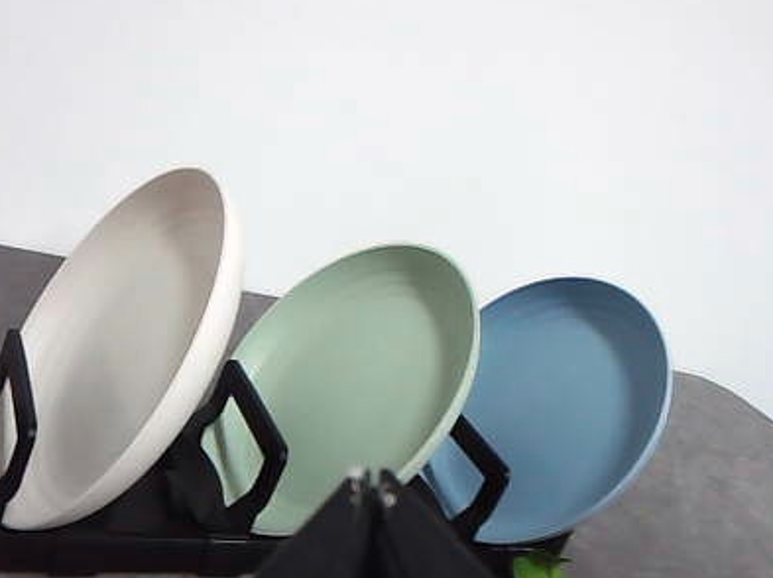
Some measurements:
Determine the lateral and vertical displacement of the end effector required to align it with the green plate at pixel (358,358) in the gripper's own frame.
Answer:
left: 0.8 centimetres and down: 14.9 centimetres
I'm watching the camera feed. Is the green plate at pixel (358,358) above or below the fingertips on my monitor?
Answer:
above
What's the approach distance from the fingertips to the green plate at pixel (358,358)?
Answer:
around 40.6 centimetres
